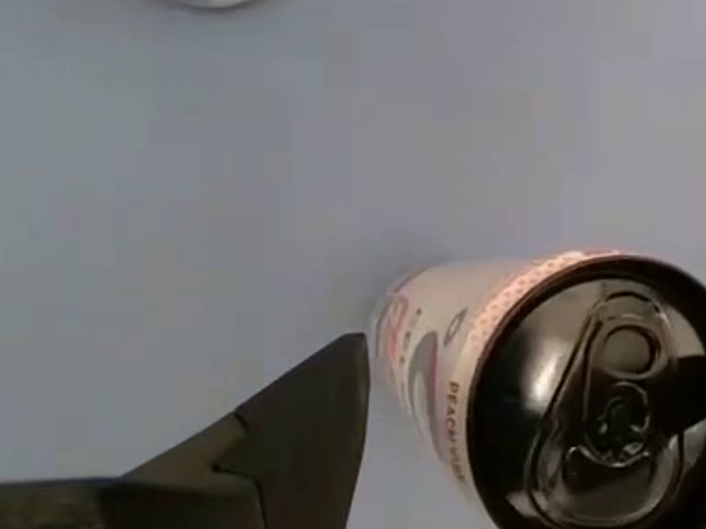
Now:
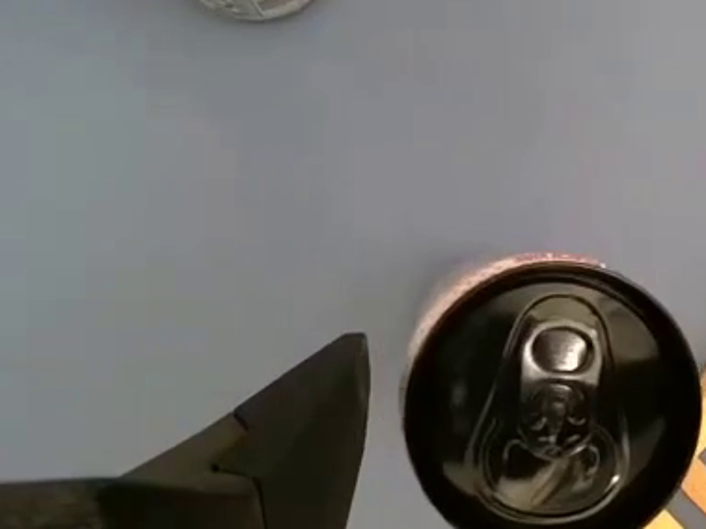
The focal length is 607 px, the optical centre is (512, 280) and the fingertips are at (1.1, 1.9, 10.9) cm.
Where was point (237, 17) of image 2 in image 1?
[186, 3]
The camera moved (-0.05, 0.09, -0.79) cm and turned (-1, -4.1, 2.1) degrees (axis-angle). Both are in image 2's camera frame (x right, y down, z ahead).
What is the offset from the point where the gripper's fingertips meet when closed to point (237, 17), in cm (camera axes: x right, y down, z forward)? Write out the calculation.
Same point in image 1: (186, 3)
Lens distortion: small
With the camera's turn undone = (186, 3) rotated by (1, 4.1, -2.1) degrees = (228, 11)
Parallax in x = 228 − 237 = -9 px, too small to triangulate
Estimated depth ≈ 23.9 cm
Right of the camera ≈ -10.9 cm
Down from the camera ≈ -10.5 cm
From the fingertips = (right, down, depth) − fingertips = (-10.9, -10.5, 23.9) − (1.1, 1.9, 10.9) = (-12.0, -12.4, 13.0) cm
Would the fingertips close on that exact spot? no
